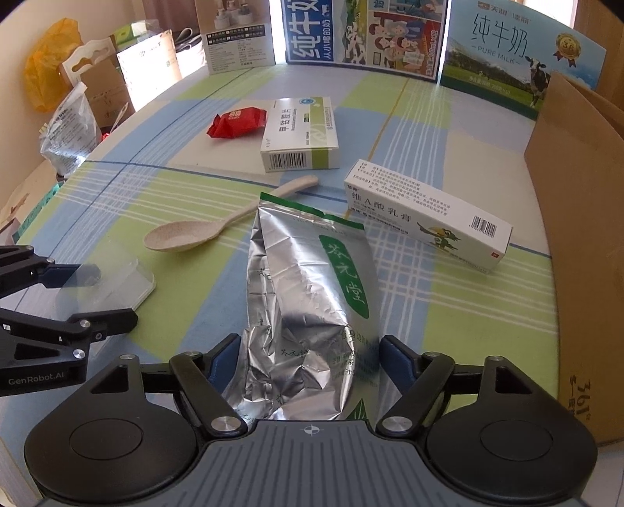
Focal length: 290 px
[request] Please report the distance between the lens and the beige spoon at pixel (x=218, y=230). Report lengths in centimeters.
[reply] 22.2 centimetres
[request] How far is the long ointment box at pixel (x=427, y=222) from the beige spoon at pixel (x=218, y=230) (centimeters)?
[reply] 15.6 centimetres
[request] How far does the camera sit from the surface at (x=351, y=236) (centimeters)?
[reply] 15.4 centimetres
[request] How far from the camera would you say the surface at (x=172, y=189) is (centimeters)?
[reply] 26.2 centimetres
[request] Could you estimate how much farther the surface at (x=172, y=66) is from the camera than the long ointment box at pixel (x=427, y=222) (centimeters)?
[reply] 78.2 centimetres
